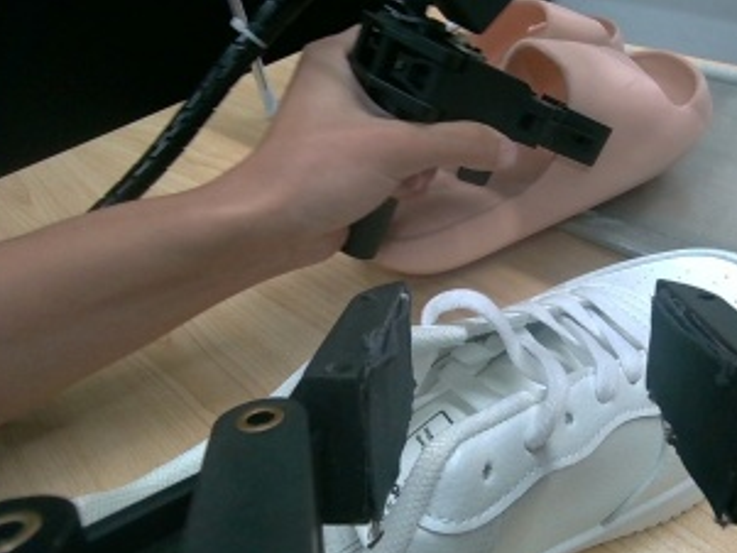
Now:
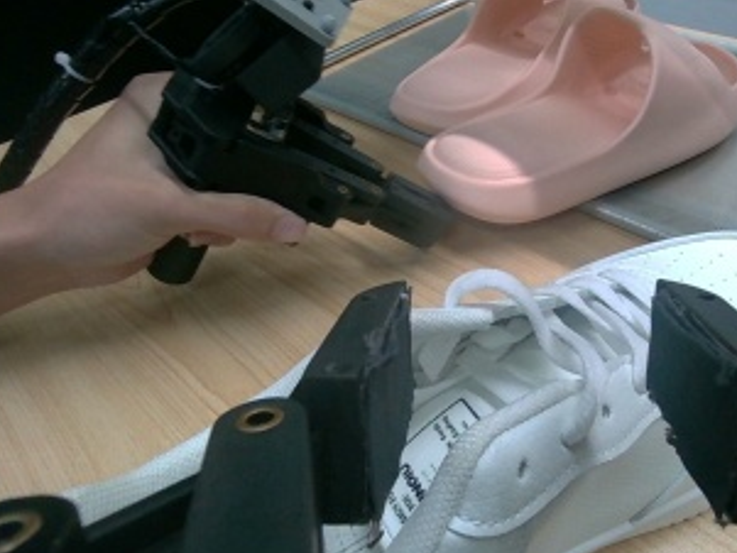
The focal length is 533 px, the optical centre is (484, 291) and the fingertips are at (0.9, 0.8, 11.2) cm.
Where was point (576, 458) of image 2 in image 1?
[539, 462]
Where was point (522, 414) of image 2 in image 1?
[488, 421]
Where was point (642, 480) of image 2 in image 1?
[608, 485]
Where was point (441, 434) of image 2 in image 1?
[422, 443]
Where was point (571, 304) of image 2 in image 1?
[542, 321]
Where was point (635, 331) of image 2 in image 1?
[600, 344]
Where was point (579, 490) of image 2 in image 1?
[543, 492]
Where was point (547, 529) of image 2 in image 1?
[515, 529]
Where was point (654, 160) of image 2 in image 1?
[620, 181]
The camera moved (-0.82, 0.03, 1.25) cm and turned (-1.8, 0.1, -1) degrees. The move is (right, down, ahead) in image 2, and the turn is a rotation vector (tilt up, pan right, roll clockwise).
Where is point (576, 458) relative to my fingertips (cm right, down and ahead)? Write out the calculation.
Same point in image 1: (539, 462)
Lens distortion: small
With the camera's turn undone = (539, 462) rotated by (1.8, -0.1, 1) degrees = (535, 445)
Shift in x = 535 - 576 = -41 px
Pixels from centre = 535 - 484 = 51 px
Depth = (focal length × move right - pixels from centre × move ahead) / shift = (533 × (-0.82) - 51 × 1.25) / (-41) = (-437.06 - 63.75) / (-41) = -500.81 / (-41) = 12.2 cm
Right of the camera = (x - centre x) × depth / focal length = (576 - 484) × 12.2 / 533 = 2.1 cm
Down from the camera = (y - centre y) × depth / focal length = (458 - 291) × 12.2 / 533 = 3.8 cm
Offset = (right, down, depth) - fingertips = (2.1, 3.8, 12.2) - (0.9, 0.8, 11.2) = (1.2, 3.0, 1.0) cm
Would closing now pinch that exact spot? no
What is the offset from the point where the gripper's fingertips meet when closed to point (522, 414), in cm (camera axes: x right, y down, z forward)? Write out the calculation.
Same point in image 1: (488, 421)
Lens distortion: small
With the camera's turn undone = (488, 421) rotated by (1.8, -0.1, 1) degrees = (485, 403)
Shift in x = 485 - 522 = -37 px
Pixels from centre = 485 - 484 = 1 px
Depth = (focal length × move right - pixels from centre × move ahead) / shift = (533 × (-0.82) - 1 × 1.25) / (-37) = (-437.06 - 1.25) / (-37) = -438.31 / (-37) = 11.8 cm
Right of the camera = (x - centre x) × depth / focal length = (522 - 484) × 11.8 / 533 = 0.8 cm
Down from the camera = (y - centre y) × depth / focal length = (414 - 291) × 11.8 / 533 = 2.7 cm
Offset = (right, down, depth) - fingertips = (0.8, 2.7, 11.8) - (0.9, 0.8, 11.2) = (-0.1, 1.9, 0.6) cm
Would closing now pinch that exact spot? no
